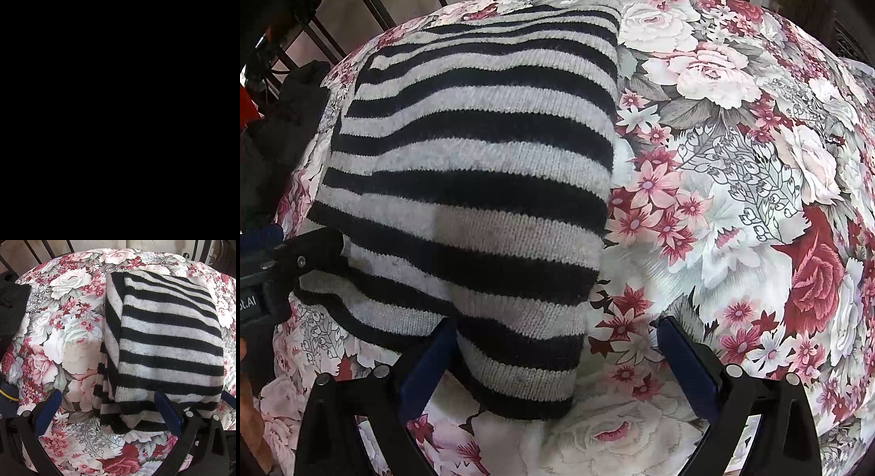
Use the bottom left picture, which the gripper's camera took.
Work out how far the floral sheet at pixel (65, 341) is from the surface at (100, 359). around 6.8 centimeters
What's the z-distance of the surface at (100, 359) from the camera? around 16.8 centimeters
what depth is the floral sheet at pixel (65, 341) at around 17.2 centimeters
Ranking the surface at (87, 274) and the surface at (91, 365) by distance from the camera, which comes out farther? the surface at (87, 274)
